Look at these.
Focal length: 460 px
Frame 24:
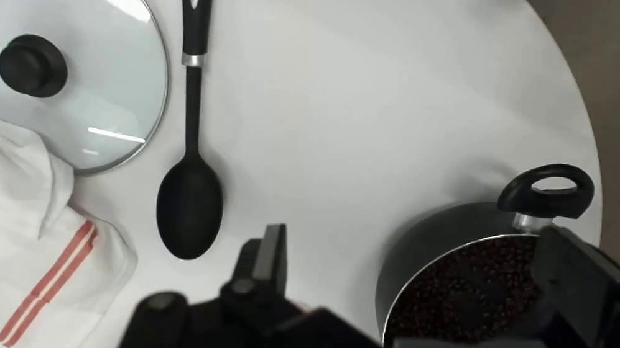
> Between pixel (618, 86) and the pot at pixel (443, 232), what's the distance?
Roughly 83.3 centimeters.
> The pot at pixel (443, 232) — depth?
Roughly 49.2 centimeters.
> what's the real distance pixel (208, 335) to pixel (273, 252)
Roughly 3.2 centimeters.
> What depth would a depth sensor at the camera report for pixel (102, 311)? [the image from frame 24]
Roughly 59.0 centimeters.
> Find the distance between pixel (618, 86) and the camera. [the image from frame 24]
Roughly 104.2 centimeters.
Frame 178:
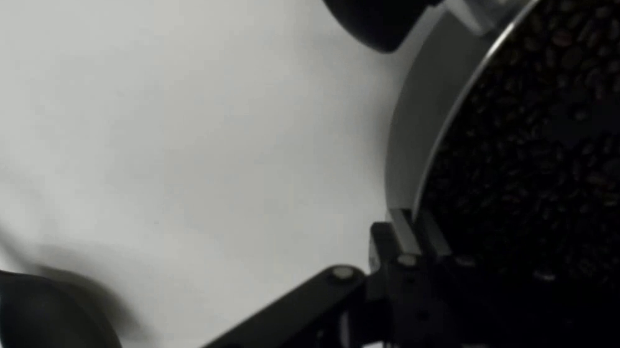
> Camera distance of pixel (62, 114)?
Roughly 25.9 centimeters.
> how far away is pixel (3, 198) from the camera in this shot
Roughly 28.1 centimeters.
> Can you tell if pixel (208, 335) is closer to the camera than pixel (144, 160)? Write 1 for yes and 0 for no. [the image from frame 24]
1
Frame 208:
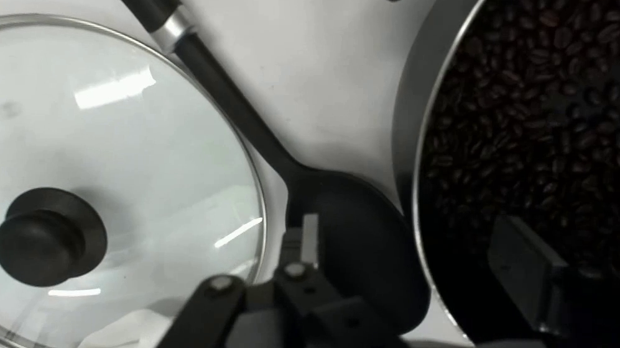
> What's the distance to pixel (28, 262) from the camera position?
Roughly 26.0 centimeters.
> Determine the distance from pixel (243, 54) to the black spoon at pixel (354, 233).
Roughly 12.6 centimeters.
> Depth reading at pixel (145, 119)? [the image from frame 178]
Roughly 25.9 centimeters.
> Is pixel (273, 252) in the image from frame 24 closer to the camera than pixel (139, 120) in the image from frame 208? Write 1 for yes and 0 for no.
1
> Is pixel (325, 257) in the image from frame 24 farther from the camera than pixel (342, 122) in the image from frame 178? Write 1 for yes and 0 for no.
1
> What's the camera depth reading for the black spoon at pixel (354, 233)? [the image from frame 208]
Roughly 27.4 centimeters.
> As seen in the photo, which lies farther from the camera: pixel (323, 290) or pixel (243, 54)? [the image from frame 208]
Pixel (243, 54).
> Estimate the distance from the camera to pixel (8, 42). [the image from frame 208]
Roughly 27.4 centimeters.
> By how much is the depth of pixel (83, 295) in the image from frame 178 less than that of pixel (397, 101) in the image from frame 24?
19.7 centimeters.
